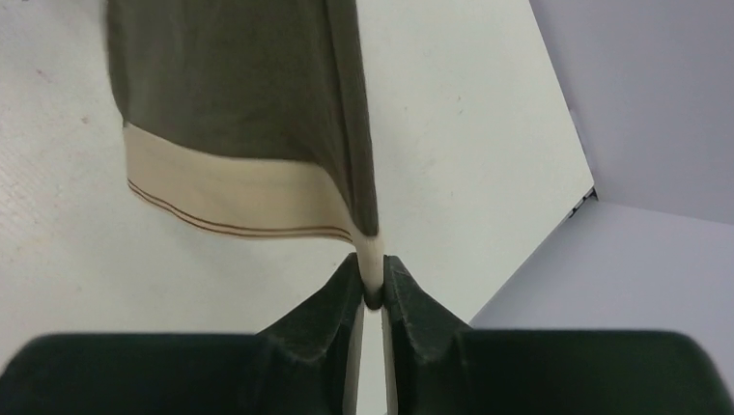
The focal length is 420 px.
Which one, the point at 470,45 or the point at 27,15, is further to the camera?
the point at 470,45

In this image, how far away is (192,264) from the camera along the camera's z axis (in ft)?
1.348

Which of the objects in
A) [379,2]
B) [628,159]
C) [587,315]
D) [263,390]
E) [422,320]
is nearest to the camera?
[263,390]

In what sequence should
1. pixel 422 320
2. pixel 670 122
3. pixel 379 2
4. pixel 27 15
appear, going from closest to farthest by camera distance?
pixel 422 320 → pixel 27 15 → pixel 379 2 → pixel 670 122

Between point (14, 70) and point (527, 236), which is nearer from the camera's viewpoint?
point (14, 70)

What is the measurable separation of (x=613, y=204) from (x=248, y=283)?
0.596 metres

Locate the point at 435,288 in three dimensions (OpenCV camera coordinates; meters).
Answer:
(0.091, 0.108, 0.558)

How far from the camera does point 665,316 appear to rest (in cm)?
50.2

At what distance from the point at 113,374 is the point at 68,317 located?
0.423m

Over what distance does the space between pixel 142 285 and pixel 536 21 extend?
1.875ft

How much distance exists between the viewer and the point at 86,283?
37.2 centimetres

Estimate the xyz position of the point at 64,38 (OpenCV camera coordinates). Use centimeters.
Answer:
(-24.0, -13.4, 33.6)

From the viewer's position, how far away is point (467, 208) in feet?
1.840

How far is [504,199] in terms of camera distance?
590 mm

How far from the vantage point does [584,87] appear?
22.84 inches

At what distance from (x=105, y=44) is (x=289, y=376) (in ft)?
1.321

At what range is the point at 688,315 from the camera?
48.8 cm

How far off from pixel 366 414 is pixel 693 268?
467 mm

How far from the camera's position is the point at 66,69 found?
0.340 m

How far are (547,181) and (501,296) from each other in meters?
0.188

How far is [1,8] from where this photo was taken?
12.46 inches

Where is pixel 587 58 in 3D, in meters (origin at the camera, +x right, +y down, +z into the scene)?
(0.295, -0.199, 0.546)
